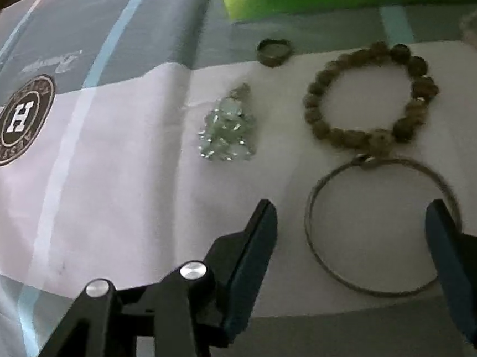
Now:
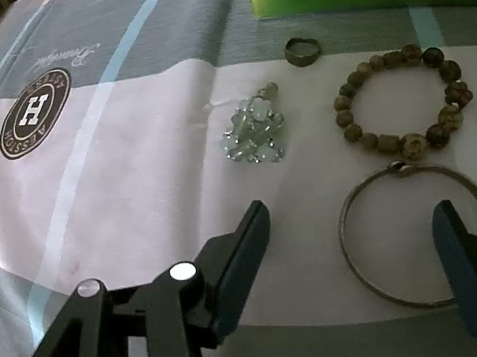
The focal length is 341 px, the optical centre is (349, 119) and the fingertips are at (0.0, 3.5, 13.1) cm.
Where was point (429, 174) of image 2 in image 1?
[394, 167]
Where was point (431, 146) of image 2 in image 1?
[397, 140]
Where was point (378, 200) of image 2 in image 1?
[344, 193]
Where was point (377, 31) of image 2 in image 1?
[347, 30]
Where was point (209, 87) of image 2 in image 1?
[185, 89]
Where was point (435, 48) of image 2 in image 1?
[402, 45]
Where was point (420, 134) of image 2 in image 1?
[386, 129]
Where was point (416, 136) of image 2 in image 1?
[382, 131]
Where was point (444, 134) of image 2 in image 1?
[409, 128]
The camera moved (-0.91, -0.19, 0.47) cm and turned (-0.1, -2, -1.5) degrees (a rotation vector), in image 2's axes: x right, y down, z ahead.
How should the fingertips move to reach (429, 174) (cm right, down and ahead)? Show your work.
In image 1: (394, 167)
Lens distortion: small
With the camera's turn undone = (394, 167) rotated by (0.1, 2, 1.5) degrees = (405, 168)
Parallax in x = 405 - 429 = -24 px
Pixels from centre = 405 - 349 = 56 px
Depth = (focal length × move right - pixels from centre × move ahead) / parallax = (341 × (-0.91) - 56 × 0.47) / (-24) = (-310.31 - 26.32) / (-24) = -336.63 / (-24) = 14.0 cm
Right of the camera = (x - centre x) × depth / focal length = (429 - 349) × 14.0 / 341 = 3.3 cm
Down from the camera = (y - centre y) × depth / focal length = (174 - 119) × 14.0 / 341 = 2.3 cm
Offset = (right, down, depth) - fingertips = (3.3, 2.3, 14.0) - (0.0, 3.5, 13.1) = (3.3, -1.2, 0.9) cm
Between the fingers? maybe
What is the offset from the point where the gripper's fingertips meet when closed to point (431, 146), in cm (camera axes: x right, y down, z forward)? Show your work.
In image 1: (397, 140)
Lens distortion: small
With the camera's turn undone = (397, 140) rotated by (0.1, 2, 1.5) degrees = (409, 141)
Parallax in x = 409 - 431 = -22 px
Pixels from centre = 409 - 349 = 60 px
Depth = (focal length × move right - pixels from centre × move ahead) / parallax = (341 × (-0.91) - 60 × 0.47) / (-22) = (-310.31 - 28.2) / (-22) = -338.51 / (-22) = 15.4 cm
Right of the camera = (x - centre x) × depth / focal length = (431 - 349) × 15.4 / 341 = 3.7 cm
Down from the camera = (y - centre y) × depth / focal length = (146 - 119) × 15.4 / 341 = 1.2 cm
Offset = (right, down, depth) - fingertips = (3.7, 1.2, 15.4) - (0.0, 3.5, 13.1) = (3.7, -2.3, 2.3) cm
Between the fingers? no
